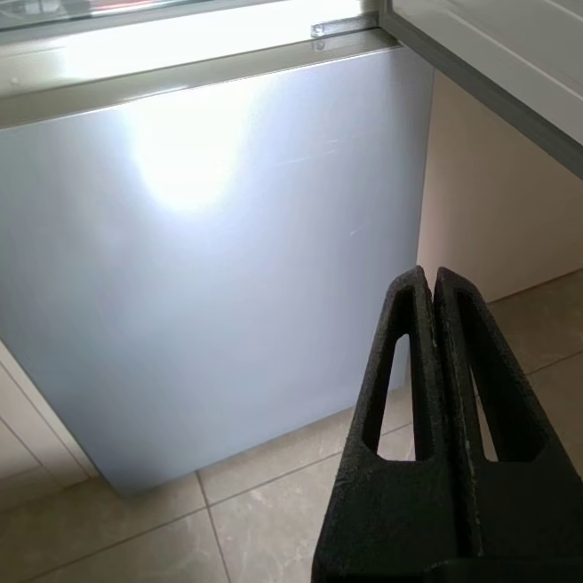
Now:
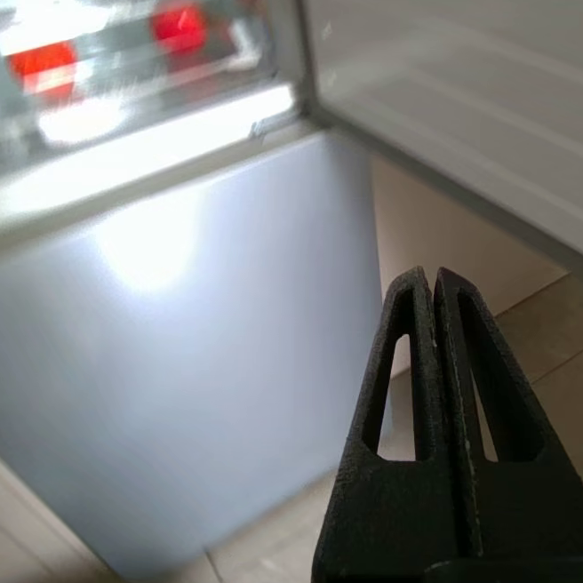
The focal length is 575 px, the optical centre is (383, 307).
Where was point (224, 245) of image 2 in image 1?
[263, 154]
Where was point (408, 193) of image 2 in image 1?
[465, 137]
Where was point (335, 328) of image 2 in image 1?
[364, 267]
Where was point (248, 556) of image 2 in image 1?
[238, 484]
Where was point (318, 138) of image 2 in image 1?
[383, 54]
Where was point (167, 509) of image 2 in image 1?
[164, 424]
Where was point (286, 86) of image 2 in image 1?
out of view
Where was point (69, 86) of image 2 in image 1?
out of view
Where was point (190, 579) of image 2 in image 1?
[177, 497]
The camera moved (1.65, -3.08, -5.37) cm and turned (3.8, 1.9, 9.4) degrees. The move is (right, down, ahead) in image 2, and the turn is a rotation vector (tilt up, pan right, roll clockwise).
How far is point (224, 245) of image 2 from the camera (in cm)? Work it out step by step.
In image 1: (263, 154)
Lens distortion: small
Without the rotation = (263, 154) rotated by (-3.8, -1.9, -9.4) degrees = (225, 216)
Disparity in y = 216 - 245 = -29 px
Pixels from centre = 216 - 307 = -91 px
Depth = (focal length × move down - pixels from centre × move ahead) / disparity = (575 × (-3.08) - (-91) × (-5.37)) / (-29) = (-1771 - 488.67) / (-29) = -2259.67 / (-29) = 77.9 cm
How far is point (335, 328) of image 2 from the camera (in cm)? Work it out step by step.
In image 1: (364, 267)
Lens distortion: small
Without the rotation = (364, 267) rotated by (-3.8, -1.9, -9.4) degrees = (342, 310)
Disparity in y = 310 - 328 = -18 px
Pixels from centre = 310 - 307 = 3 px
Depth = (focal length × move down - pixels from centre × move ahead) / disparity = (575 × (-3.08) - 3 × (-5.37)) / (-18) = (-1771 - (-16.11)) / (-18) = -1754.89 / (-18) = 97.5 cm
